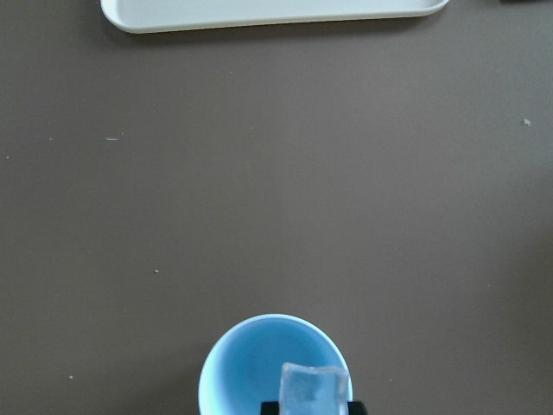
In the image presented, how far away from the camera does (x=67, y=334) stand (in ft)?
0.957

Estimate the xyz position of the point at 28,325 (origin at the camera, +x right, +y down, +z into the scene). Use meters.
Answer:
(-0.185, 0.088, 0.295)

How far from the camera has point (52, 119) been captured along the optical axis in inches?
13.21

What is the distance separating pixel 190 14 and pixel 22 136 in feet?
0.579

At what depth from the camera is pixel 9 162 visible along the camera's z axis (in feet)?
1.074

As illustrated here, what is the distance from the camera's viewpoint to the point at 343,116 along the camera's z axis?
1.065 ft

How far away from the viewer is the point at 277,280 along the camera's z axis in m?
0.295

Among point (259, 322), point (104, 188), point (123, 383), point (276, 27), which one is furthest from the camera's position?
point (276, 27)

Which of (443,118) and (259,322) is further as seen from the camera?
(443,118)

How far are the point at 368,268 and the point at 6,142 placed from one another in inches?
12.27

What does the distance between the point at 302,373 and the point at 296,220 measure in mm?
160

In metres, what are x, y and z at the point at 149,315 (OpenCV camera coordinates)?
(-0.094, 0.080, 0.293)

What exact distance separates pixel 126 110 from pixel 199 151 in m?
0.074

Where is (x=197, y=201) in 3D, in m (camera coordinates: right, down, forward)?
(-0.063, -0.003, 0.312)

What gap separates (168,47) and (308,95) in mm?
130

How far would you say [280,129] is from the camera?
32.4cm

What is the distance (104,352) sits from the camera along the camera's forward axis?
288 millimetres

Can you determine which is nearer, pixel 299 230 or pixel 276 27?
pixel 299 230

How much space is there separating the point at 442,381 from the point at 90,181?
30.2cm

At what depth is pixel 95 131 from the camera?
0.331 meters

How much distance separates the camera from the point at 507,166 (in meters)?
0.309

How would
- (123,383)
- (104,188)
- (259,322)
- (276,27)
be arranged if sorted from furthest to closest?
(276,27)
(104,188)
(123,383)
(259,322)

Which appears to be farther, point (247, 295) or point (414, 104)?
point (414, 104)
